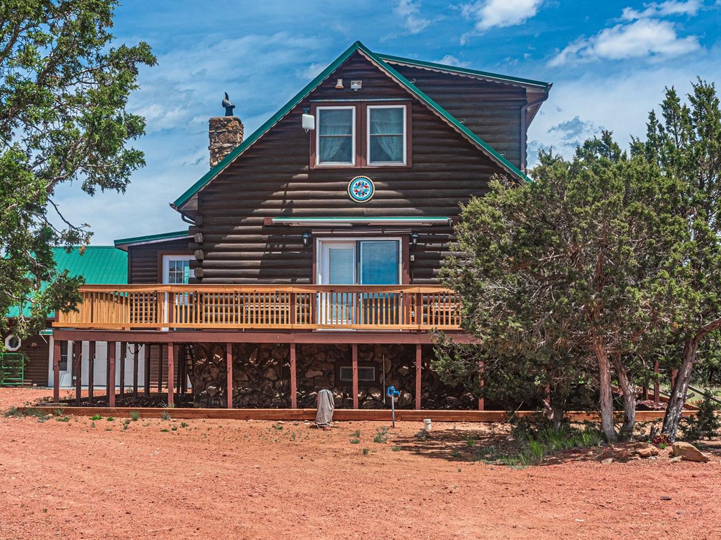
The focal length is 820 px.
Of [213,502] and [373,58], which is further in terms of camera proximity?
[373,58]

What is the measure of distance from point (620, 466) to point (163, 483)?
257 inches

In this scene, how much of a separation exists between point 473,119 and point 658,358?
408 inches

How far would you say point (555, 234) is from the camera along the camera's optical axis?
40.8 feet

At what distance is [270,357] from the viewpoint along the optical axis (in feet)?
64.3

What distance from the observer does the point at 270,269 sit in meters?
20.2

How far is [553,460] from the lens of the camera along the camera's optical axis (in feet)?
42.3

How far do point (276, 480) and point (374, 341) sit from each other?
268 inches

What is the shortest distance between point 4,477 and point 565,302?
28.2 feet

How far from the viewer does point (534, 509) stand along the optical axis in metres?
9.74

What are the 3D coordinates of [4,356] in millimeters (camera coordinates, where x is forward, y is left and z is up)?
(28613, 12619, -3060)

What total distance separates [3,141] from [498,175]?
1326 cm

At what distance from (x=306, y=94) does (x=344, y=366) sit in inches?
265

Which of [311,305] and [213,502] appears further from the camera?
[311,305]

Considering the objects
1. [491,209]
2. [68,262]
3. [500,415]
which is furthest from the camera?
[68,262]

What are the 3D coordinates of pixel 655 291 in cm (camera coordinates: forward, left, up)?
(1179, -421, -31)

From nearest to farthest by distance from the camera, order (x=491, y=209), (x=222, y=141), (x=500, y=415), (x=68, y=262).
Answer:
(x=491, y=209) < (x=500, y=415) < (x=222, y=141) < (x=68, y=262)

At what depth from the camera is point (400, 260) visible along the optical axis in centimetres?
1996

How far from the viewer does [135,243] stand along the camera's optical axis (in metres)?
25.0

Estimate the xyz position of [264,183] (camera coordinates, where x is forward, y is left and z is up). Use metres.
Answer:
(20.24, 2.40, 2.16)

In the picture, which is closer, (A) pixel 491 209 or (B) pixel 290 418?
(A) pixel 491 209

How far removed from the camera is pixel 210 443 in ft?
49.6

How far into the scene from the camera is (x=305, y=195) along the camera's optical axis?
20.2 m
